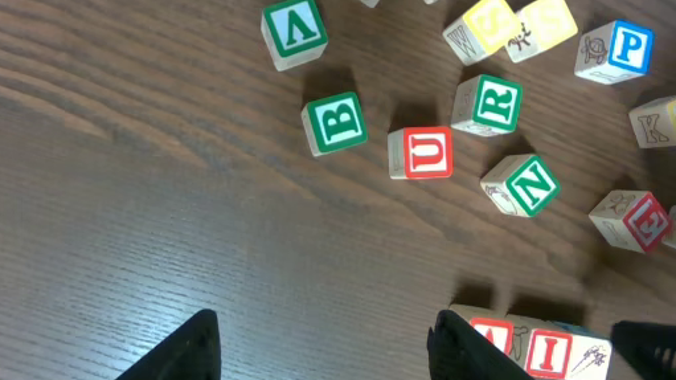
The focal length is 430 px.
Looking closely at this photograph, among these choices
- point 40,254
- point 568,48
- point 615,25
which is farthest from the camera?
point 568,48

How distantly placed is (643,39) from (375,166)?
0.194 metres

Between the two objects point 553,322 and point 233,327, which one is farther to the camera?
point 553,322

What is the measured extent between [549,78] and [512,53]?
36mm

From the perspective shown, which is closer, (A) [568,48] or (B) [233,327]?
(B) [233,327]

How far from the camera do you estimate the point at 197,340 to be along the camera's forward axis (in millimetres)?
79

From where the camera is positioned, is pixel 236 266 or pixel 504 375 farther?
pixel 236 266

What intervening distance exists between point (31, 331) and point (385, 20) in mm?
289

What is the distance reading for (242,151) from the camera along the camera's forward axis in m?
0.266

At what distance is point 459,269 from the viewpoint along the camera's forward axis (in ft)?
0.968

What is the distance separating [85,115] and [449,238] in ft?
0.793

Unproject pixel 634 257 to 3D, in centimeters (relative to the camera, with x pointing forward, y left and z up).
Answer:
(32.2, -21.7, -4.9)

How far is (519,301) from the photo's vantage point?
30.4 centimetres

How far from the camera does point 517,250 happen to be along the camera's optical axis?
0.995ft

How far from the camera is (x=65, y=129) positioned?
0.805 feet

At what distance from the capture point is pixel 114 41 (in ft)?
0.819

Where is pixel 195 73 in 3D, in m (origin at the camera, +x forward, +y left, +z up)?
(0.259, 0.088, 0.071)

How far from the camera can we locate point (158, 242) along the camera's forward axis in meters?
0.257

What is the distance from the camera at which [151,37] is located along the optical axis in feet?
0.832

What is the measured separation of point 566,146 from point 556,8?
0.095 m

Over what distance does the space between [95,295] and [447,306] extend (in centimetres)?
22.3

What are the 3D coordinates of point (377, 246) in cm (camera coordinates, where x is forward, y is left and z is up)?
(28.4, -2.6, -3.7)

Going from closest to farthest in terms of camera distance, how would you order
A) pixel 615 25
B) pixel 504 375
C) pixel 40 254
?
pixel 504 375 < pixel 40 254 < pixel 615 25
